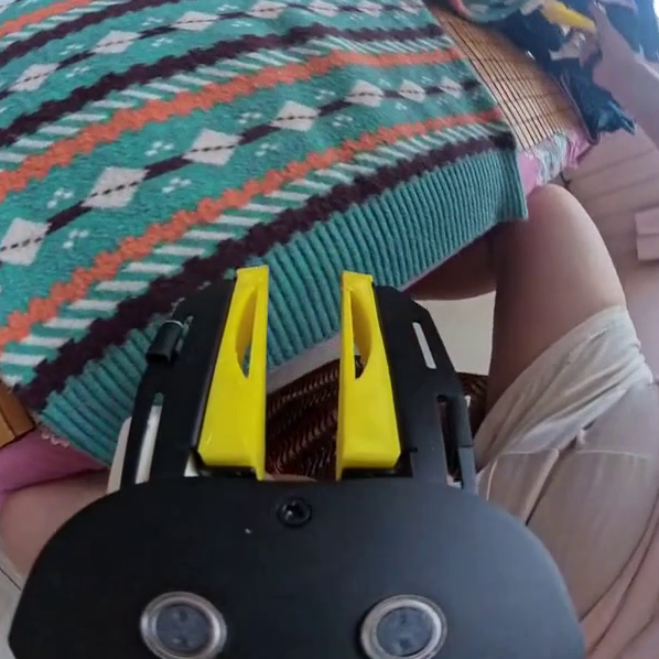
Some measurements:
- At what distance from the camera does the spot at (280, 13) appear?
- 182mm
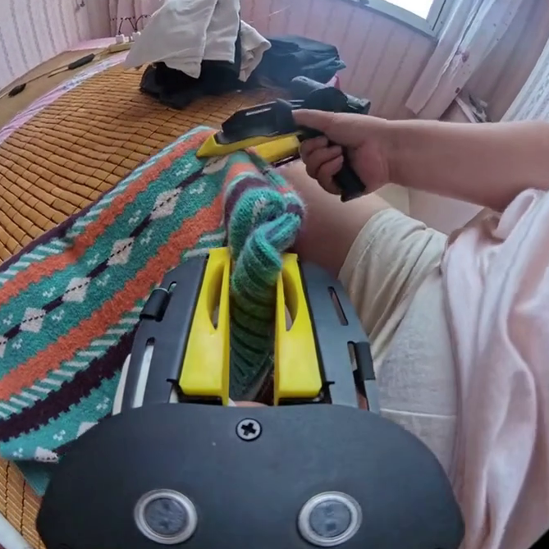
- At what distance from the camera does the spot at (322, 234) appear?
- 317mm
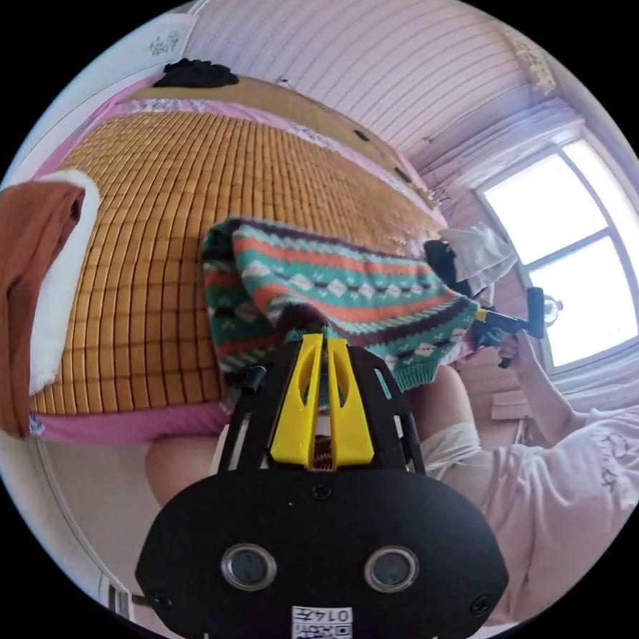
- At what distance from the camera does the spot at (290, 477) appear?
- 46mm
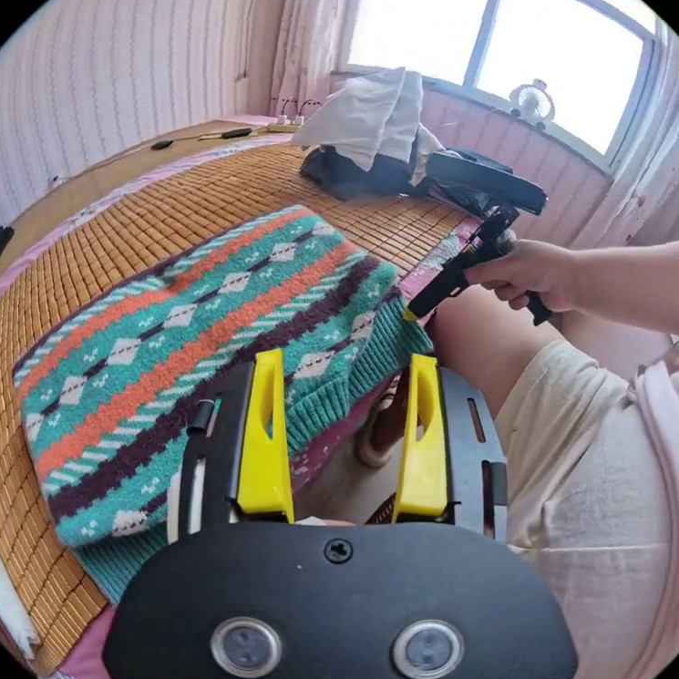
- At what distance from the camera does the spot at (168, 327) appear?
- 257mm
